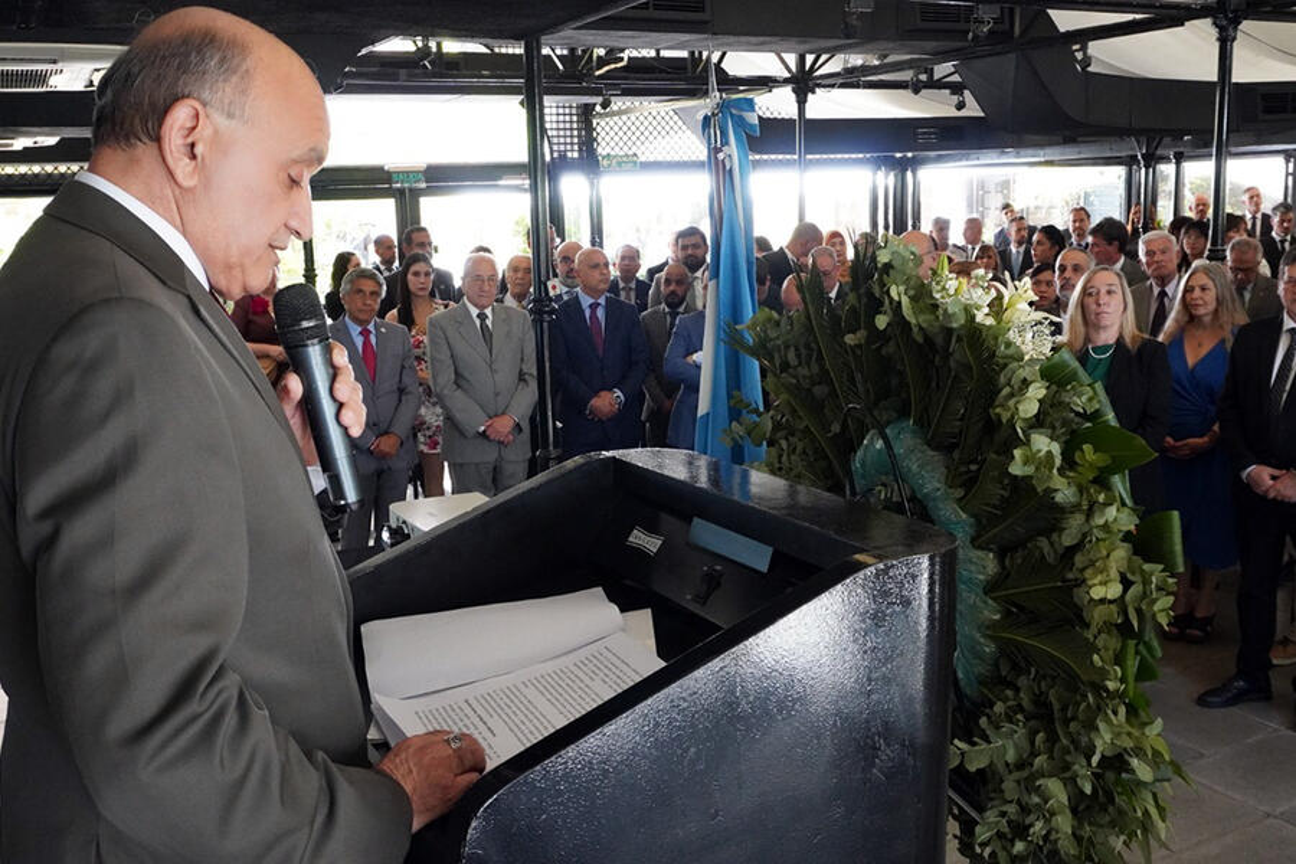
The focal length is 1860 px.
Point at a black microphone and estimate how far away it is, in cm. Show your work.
Position in the image: (318, 388)
Opposite edges: (290, 287), (350, 506)
Apparent size = sqrt((350 - 290)^2 + (506 - 287)^2) = 227 px
Physical size: about 19.4 cm
Distance = focal length * physical size / apparent size = 1860 * 19.4 / 227 = 159.0 cm
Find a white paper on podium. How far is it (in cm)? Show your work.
Position in the image: (523, 699)
Opposite edges: (385, 733), (661, 661)
Apparent size = sqrt((661 - 385)^2 + (733 - 661)^2) = 285 px
Physical size: about 22.8 cm
Distance = focal length * physical size / apparent size = 1860 * 22.8 / 285 = 148.8 cm
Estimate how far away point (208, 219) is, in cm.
139.0
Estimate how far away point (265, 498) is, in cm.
136.8
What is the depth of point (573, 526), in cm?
162.4
